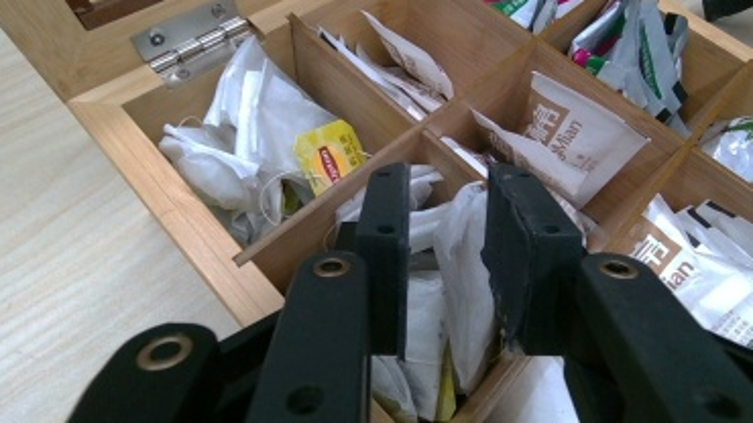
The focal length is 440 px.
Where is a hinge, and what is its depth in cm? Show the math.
Location: (192, 41)
Edge pixels: (149, 64), (241, 17)
Size in pixels = √((241 - 149)² + (64 - 17)²) = 103 px
Real size ≈ 3.7 cm
Depth = focal length × real size / size in pixels = 440 × 3.7 / 103 = 15.8 cm
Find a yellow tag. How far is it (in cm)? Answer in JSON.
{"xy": [328, 147], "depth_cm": 15.7}
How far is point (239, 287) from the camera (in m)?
0.115
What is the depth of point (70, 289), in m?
0.180
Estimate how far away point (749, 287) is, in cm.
15.4
